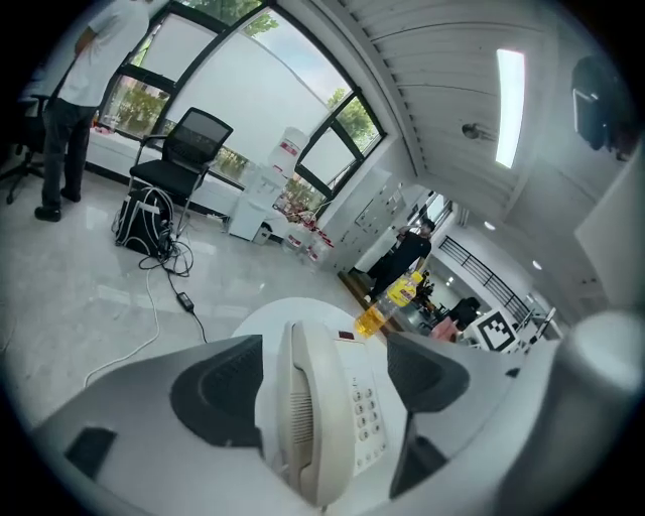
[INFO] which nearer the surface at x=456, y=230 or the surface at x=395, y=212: surface at x=395, y=212
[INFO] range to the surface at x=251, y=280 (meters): 1.2
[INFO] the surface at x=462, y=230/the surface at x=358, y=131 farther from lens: surface at x=462, y=230
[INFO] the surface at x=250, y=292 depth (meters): 1.1
